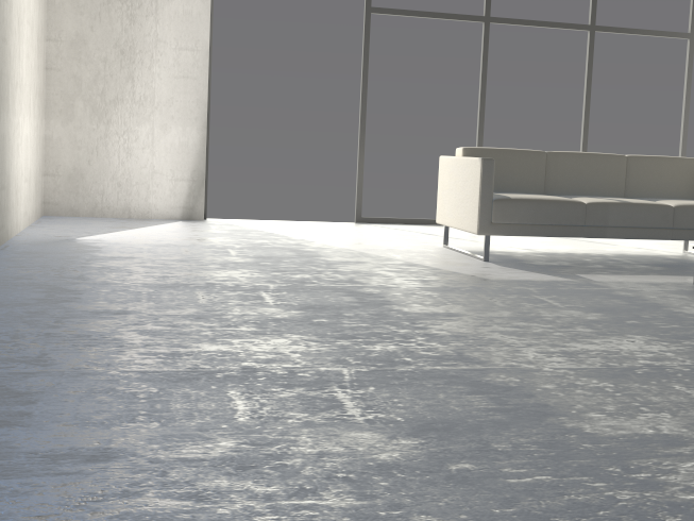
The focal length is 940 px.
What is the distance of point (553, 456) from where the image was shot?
6.27 feet

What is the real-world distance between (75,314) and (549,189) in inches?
144

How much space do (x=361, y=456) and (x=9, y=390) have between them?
90 centimetres

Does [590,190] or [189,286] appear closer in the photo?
[189,286]

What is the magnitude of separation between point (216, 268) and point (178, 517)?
3088 millimetres

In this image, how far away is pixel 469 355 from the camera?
284 centimetres

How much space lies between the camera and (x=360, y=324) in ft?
10.7

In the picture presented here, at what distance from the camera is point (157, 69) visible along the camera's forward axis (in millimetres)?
7167

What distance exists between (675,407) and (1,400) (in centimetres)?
160

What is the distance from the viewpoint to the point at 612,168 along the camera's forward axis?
20.0 ft

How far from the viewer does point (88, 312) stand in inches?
129

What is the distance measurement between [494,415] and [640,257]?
13.5 feet

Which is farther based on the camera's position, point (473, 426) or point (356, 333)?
point (356, 333)

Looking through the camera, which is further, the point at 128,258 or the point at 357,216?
the point at 357,216

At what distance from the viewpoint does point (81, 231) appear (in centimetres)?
609

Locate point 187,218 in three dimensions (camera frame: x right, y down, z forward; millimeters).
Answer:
(-1240, -328, 7354)

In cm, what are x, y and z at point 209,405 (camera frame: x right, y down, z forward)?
(-31, 33, 218)

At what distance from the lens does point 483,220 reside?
5341mm

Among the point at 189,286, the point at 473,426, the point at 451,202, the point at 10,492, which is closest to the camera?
the point at 10,492

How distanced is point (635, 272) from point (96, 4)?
4.39 m

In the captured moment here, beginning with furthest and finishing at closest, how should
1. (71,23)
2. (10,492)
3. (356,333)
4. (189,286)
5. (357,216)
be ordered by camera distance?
(357,216)
(71,23)
(189,286)
(356,333)
(10,492)

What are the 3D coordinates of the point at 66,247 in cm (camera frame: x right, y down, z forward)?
(-153, -7, 517)

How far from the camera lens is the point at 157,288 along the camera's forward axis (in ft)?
12.7
